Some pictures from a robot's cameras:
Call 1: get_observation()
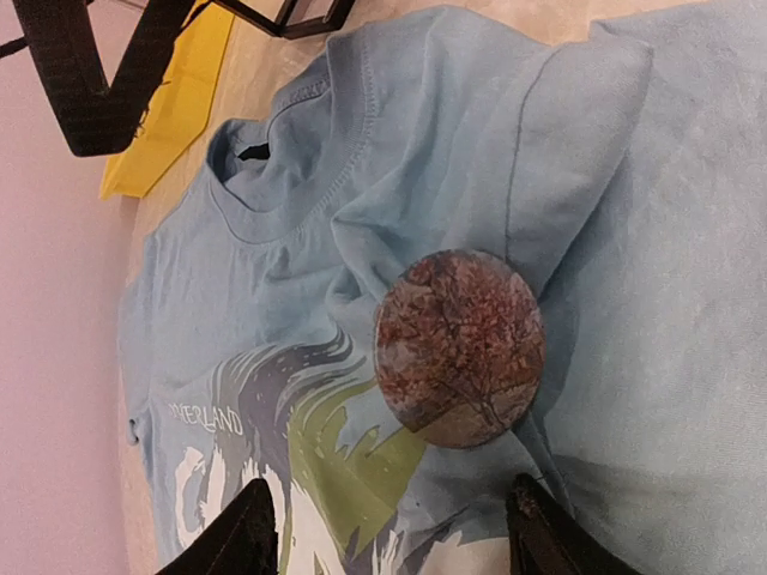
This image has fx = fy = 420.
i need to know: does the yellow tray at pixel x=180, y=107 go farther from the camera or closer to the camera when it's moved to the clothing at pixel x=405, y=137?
Closer

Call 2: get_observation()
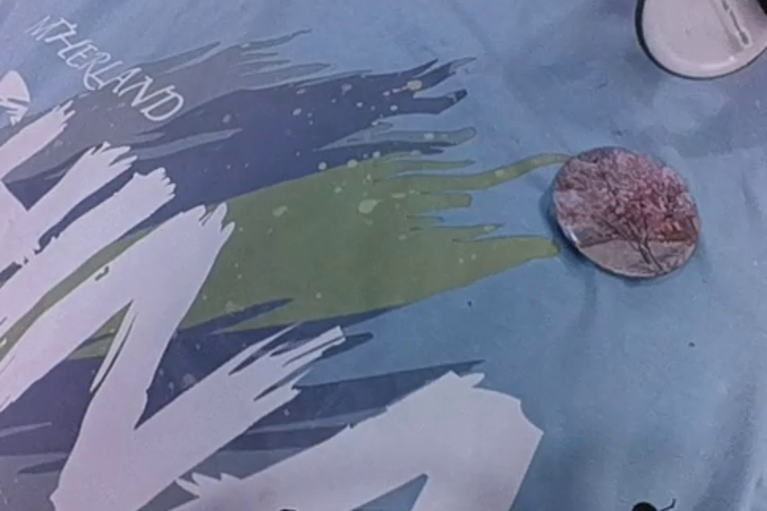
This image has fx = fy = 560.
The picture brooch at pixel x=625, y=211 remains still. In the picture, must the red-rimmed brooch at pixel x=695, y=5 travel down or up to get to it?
Down

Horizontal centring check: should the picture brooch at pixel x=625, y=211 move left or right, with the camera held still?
Left

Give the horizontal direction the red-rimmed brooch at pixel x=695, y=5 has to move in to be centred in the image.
Left

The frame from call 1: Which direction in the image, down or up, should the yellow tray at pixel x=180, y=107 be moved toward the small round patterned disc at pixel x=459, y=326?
Down

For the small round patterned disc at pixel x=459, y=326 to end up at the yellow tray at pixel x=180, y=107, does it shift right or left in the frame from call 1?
Left

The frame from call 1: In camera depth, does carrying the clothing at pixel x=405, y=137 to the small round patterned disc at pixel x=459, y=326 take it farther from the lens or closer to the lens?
Closer

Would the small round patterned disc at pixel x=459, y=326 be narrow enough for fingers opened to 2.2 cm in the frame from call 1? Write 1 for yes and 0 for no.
0

